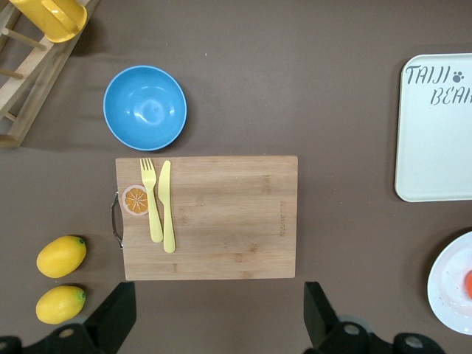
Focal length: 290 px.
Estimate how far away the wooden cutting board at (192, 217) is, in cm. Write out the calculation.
Physical span ≈ 32.4 cm
Edges: (123, 218), (295, 217)
Span in pixels = sqrt((295 - 123)^2 + (218 - 217)^2) = 172 px
Distance = focal length * physical span / span in pixels = 290 * 32.4 / 172 = 54.6 cm
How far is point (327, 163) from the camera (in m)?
0.532
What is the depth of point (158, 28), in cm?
49.1
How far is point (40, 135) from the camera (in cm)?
51.9
